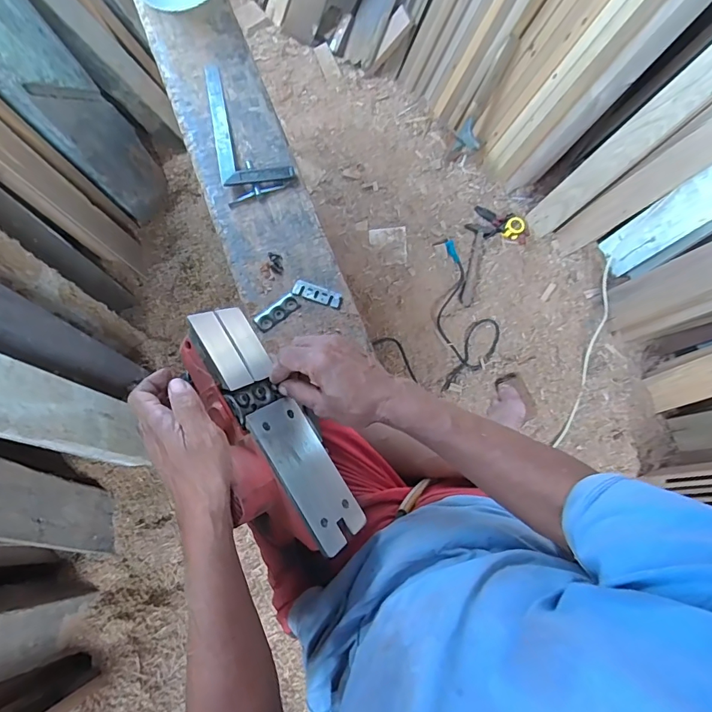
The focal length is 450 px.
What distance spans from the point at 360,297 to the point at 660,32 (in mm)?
912

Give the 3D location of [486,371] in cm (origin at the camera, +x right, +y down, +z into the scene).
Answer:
(38.0, 5.5, 137.5)

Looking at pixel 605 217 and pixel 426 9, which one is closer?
pixel 605 217

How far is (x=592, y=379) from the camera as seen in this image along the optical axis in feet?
4.539

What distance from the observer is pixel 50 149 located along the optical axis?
1.033m

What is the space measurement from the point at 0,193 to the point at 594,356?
156.6 cm

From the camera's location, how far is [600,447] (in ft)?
4.325

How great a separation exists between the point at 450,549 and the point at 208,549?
0.253 meters

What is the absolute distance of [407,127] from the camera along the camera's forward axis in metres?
1.645

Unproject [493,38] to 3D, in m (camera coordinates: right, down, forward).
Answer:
(0.383, -0.900, 1.409)

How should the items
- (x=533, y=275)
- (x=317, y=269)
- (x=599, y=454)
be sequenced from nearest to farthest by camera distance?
(x=317, y=269)
(x=599, y=454)
(x=533, y=275)

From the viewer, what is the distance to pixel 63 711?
2.192ft

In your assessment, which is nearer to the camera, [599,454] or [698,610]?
[698,610]

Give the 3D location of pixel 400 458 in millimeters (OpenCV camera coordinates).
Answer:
(59, 145, 618)

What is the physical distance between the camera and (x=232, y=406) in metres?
0.445

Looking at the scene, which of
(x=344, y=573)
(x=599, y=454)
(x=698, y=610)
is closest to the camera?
(x=698, y=610)

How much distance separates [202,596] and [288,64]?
1746 mm

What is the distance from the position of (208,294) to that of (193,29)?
0.581 m

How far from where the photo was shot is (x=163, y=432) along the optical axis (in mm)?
374

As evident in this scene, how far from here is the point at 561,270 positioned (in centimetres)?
151.5

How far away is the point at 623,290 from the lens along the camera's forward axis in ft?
5.307

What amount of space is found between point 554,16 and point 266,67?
874mm
